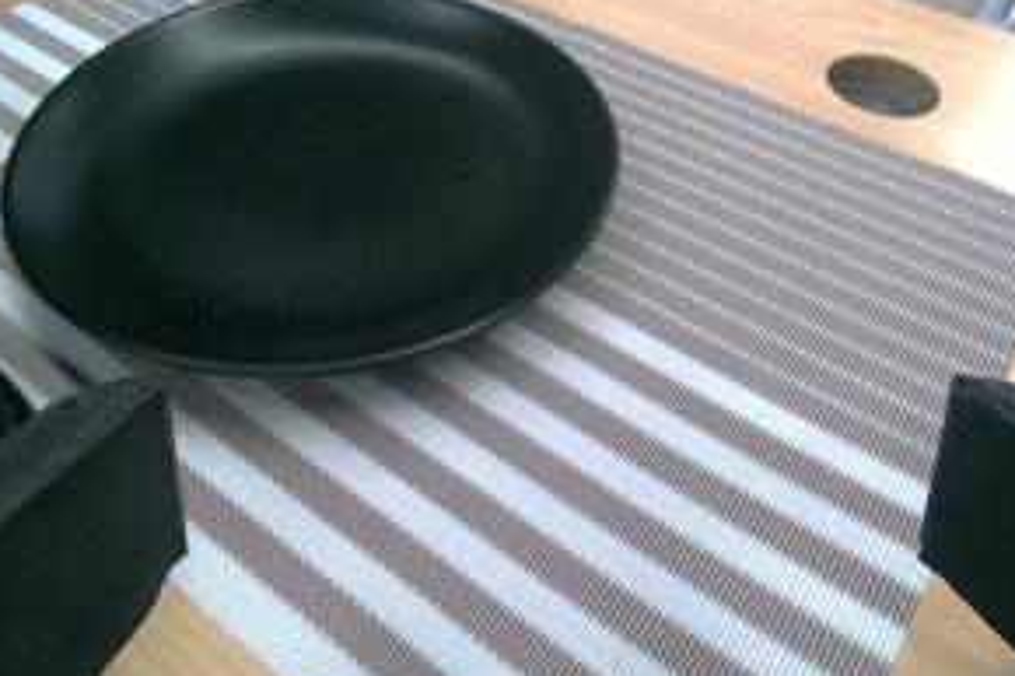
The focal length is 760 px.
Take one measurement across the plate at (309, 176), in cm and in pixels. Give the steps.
Physical size ≈ 20.5 cm
Edge pixels: (5, 180), (614, 180)
Size in the image = 614 - 5 = 609 px
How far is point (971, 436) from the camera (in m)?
0.08
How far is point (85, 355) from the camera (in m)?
0.24
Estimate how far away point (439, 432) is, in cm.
22.8
